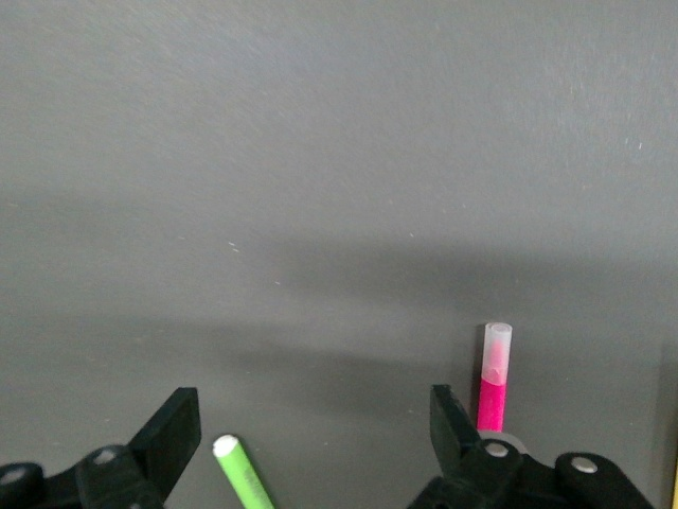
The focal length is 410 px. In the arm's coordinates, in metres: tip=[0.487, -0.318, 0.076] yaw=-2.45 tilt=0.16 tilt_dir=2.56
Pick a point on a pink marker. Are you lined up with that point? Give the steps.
Pink marker: pixel (498, 333)
Spot straight below the gripper: (318, 330)
Gap right in the image ≈ 0.108 m
Gap up in the image ≈ -0.004 m
Image right, in the arm's axes = (cos(yaw), sin(yaw)) = (cos(-2.45), sin(-2.45)) = (-0.770, -0.638)
Image up, in the arm's axes = (-sin(yaw), cos(yaw)) = (0.638, -0.770)
Move = gap right × image right + gap up × image up = 0.108 × (-0.770, -0.638) + (-0.004) × (0.638, -0.770) = (-0.086, -0.066) m
New position = tip + move = (0.487, -0.318) + (-0.086, -0.066) = (0.401, -0.384) m
Distance to move = √((-0.086)² + (-0.066)²) = 0.108 m
Lined up (within 0.02 m)? 0.108 ≥ 0.02, so no
